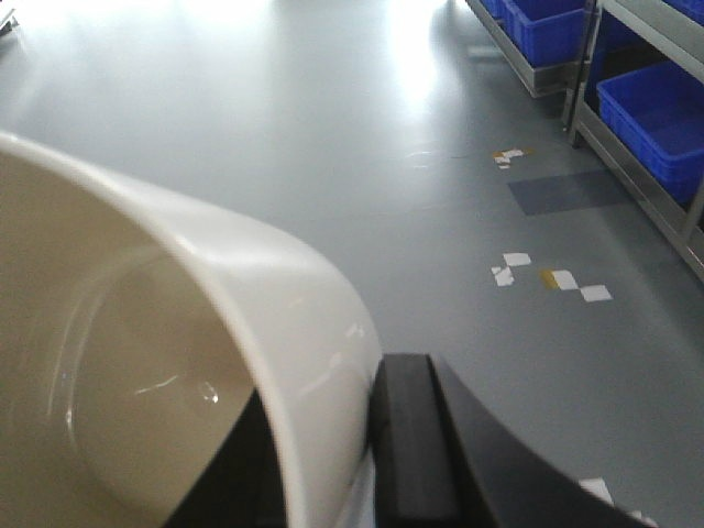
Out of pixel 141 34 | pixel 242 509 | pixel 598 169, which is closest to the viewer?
pixel 242 509

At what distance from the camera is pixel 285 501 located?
77 millimetres

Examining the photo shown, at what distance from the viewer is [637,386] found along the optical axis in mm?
1187

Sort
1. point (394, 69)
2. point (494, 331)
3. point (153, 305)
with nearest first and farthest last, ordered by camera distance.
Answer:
point (153, 305) → point (494, 331) → point (394, 69)

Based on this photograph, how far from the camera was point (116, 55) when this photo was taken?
279.6 centimetres

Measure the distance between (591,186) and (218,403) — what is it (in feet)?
5.580

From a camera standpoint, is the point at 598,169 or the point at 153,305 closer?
the point at 153,305

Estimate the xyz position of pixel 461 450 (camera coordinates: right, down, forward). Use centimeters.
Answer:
(1.6, 3.0, 8.2)

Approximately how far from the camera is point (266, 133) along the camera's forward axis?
2.120m

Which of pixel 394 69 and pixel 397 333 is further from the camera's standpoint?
pixel 394 69

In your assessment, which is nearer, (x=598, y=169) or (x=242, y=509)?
(x=242, y=509)

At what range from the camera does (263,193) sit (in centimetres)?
184.4

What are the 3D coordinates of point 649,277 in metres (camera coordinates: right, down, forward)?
(0.747, 0.079, 1.395)

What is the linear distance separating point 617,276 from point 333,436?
1485 mm

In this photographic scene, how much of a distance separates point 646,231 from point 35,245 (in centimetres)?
162.7

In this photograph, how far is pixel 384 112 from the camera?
6.993ft

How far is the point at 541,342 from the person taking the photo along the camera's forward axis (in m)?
1.293

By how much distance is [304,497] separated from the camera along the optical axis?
0.251ft

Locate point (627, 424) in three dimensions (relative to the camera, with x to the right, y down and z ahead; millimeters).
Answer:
(559, 363, 1129)

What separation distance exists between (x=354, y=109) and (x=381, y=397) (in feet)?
7.053

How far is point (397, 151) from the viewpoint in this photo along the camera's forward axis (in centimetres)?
193.9

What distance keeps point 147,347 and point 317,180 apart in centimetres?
171.9

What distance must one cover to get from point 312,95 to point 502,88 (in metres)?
0.764
